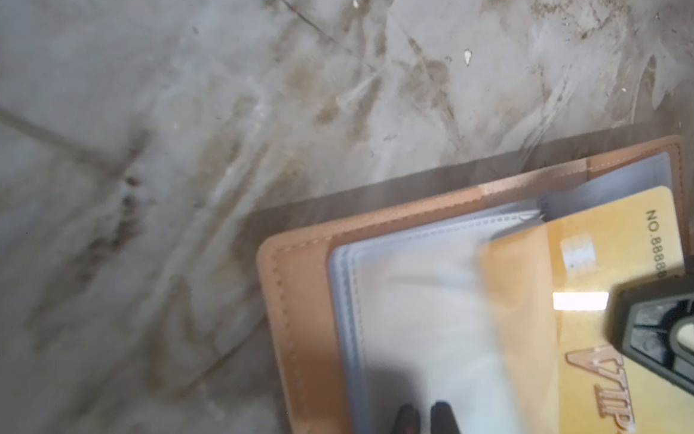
Prompt: For the log: distance between the spot at [441, 383] and the spot at [255, 46]?
1. 9.0 centimetres 2. 4.8 centimetres 3. 16.8 centimetres 4. 31.5 centimetres
Response: 1

Prompt: the depth at the spot at [441, 383]?
1. 20.4 centimetres 2. 10.4 centimetres 3. 5.3 centimetres 4. 40.2 centimetres
Response: 2

Prompt: Tell me if the spot at [224, 410] is beyond 19 centimetres from the camera.
1. No 2. Yes
Response: 1

Prompt: How far would I have to move to get from the spot at [559, 158] to the spot at [601, 424] in a straight line?
1. 7.8 centimetres 2. 11.9 centimetres 3. 18.1 centimetres 4. 5.1 centimetres
Response: 1

Prompt: Distance between the spot at [392, 81] and the spot at [224, 410] please
1. 17.5 centimetres 2. 4.0 centimetres 3. 8.4 centimetres 4. 36.4 centimetres
Response: 3

